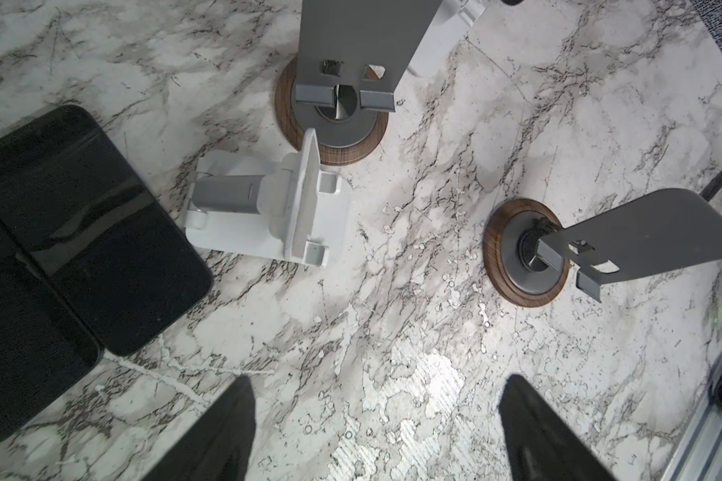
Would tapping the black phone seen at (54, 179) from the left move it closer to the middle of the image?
yes

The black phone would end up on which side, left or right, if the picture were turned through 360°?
left

